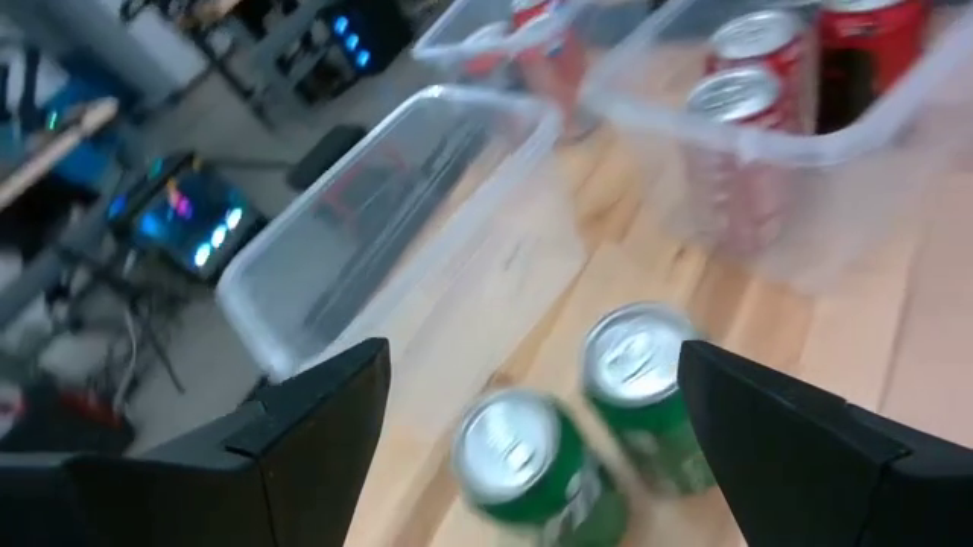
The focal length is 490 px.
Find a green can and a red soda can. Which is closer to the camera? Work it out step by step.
Green can: at (535, 480), depth ≈ 21.4 cm
Red soda can: at (762, 38), depth ≈ 32.9 cm
Depths: 21.4 < 32.9
Answer: green can
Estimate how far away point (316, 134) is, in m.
3.24
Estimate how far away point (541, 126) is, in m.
0.33
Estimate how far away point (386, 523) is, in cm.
36.8
